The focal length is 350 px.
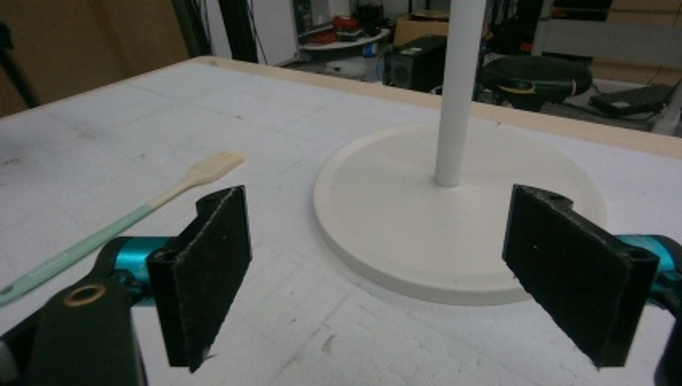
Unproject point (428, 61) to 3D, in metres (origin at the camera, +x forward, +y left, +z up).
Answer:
(1.683, -0.425, 0.630)

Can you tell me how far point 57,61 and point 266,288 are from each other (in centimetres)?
191.5

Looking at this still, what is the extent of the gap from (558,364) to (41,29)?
6.717 ft

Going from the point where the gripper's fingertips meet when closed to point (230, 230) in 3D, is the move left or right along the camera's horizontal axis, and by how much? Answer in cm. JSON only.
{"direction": "left", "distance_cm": 3.7}

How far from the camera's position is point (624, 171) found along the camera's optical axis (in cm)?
27.0

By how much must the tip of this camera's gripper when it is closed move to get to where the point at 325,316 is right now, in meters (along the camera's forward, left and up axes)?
(0.080, 0.017, -0.062)

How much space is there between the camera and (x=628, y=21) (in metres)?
1.510

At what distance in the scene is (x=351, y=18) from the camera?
9.499 feet

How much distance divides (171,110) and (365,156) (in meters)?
0.323

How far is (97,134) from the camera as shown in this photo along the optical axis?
434 millimetres

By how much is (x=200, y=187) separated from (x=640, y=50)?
194.5 centimetres

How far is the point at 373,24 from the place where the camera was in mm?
3008

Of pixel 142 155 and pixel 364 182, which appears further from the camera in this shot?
pixel 142 155

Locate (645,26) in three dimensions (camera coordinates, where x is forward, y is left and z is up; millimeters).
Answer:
(1456, -1277, 694)

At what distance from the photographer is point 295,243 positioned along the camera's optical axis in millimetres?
242

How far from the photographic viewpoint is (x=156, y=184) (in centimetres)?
32.3

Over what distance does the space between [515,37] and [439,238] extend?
2.960m

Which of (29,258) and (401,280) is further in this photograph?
(29,258)

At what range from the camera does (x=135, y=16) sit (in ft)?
5.569

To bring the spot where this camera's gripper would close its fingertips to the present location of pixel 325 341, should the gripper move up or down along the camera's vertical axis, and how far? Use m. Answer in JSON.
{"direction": "down", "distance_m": 0.071}

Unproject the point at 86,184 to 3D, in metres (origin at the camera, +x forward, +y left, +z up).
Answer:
(0.336, 0.246, 0.008)

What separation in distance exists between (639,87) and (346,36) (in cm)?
194.1

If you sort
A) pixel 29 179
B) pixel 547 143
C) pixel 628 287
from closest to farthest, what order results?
pixel 628 287
pixel 547 143
pixel 29 179

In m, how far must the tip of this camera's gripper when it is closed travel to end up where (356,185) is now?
0.154

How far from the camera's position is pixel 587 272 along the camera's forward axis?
6.9 cm

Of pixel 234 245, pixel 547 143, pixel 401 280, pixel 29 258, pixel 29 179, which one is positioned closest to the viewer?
pixel 234 245

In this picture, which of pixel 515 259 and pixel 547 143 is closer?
pixel 515 259
